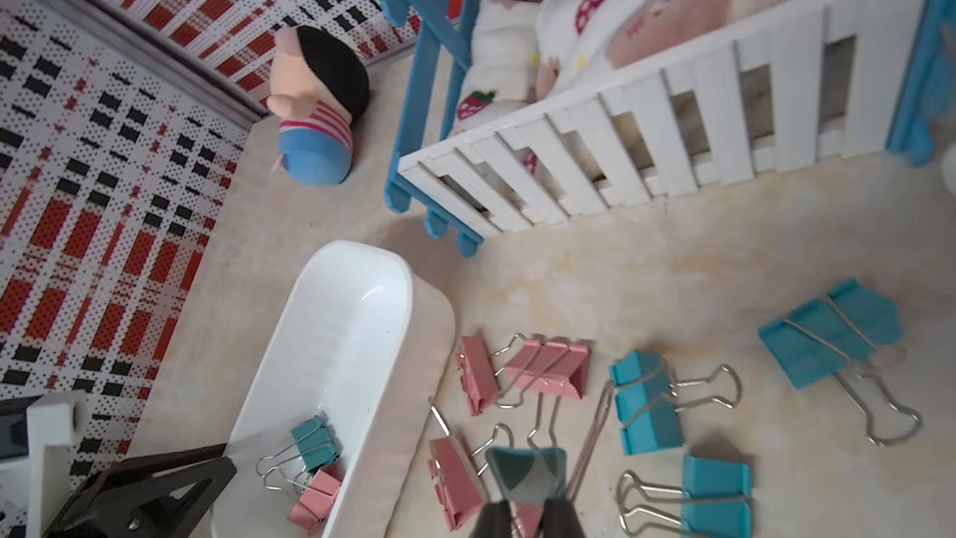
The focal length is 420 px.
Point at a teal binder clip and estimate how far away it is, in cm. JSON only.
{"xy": [711, 524], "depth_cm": 19.8}
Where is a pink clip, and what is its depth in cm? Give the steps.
Pixel: (479, 382)
Endpoints: (465, 336), (486, 405)
Size in the image = sqrt((486 - 465)**2 + (405 - 336)**2) = 72 px
Real size ~ 5.1 cm
Depth = focal length * real size / size in the image = 420 * 5.1 / 72 = 29.8 cm
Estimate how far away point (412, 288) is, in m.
0.294
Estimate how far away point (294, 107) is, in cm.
44.7
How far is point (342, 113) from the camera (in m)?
0.510
